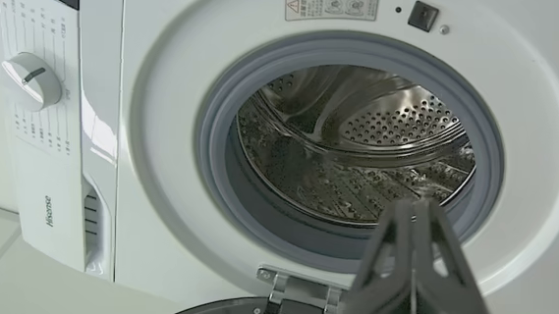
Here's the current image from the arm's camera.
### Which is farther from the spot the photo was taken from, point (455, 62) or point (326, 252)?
point (326, 252)

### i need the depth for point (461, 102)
approximately 17.8 inches

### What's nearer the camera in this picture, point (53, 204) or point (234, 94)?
point (234, 94)

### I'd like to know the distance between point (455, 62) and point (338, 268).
approximately 13.1 inches

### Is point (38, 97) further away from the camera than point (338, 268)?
nope

